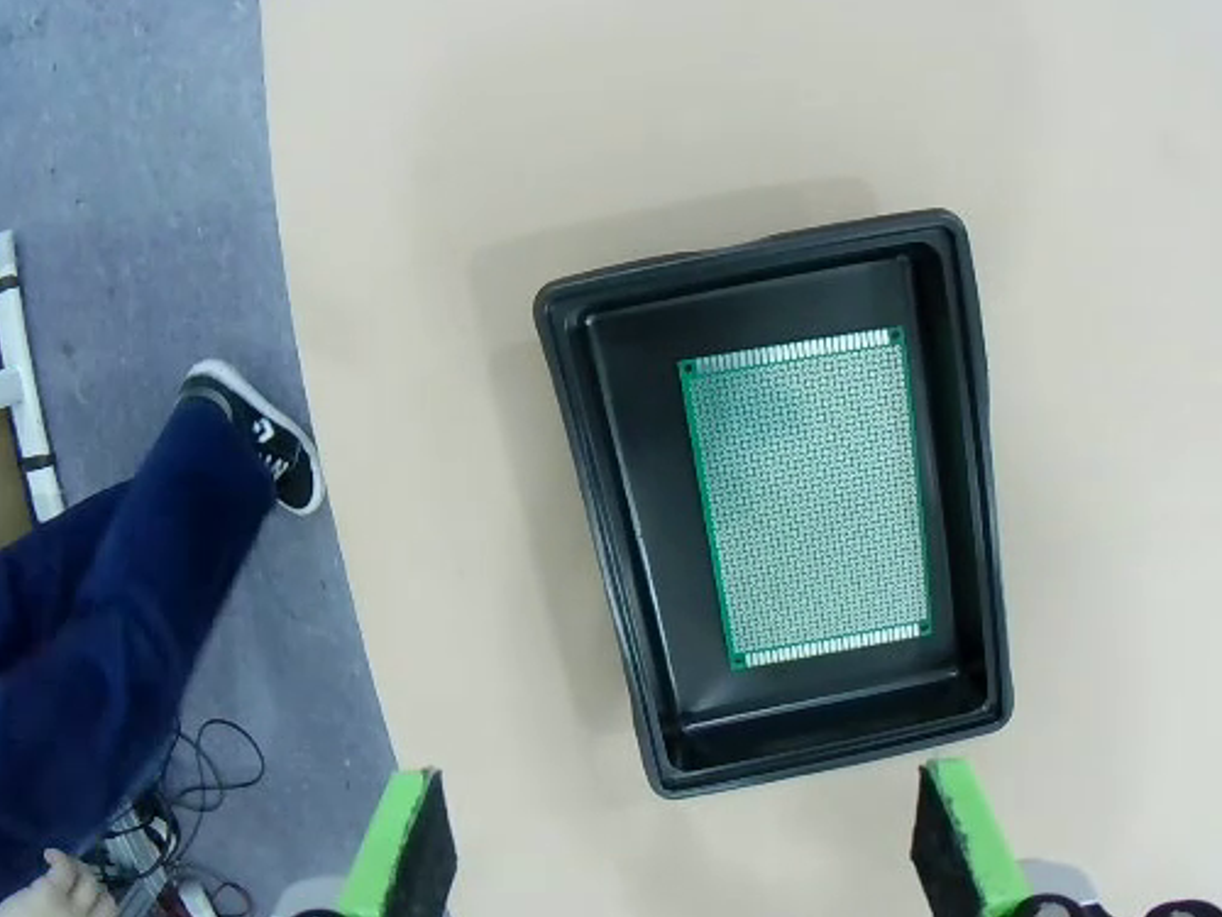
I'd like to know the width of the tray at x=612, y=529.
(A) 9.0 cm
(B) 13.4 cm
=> (B)
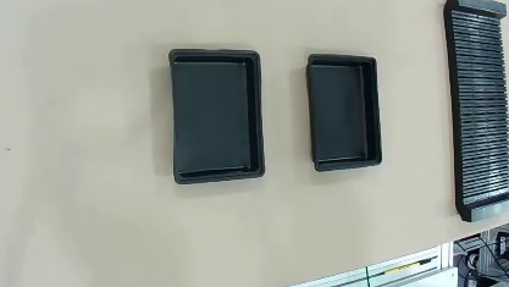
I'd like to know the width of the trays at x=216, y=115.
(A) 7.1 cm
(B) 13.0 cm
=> (B)
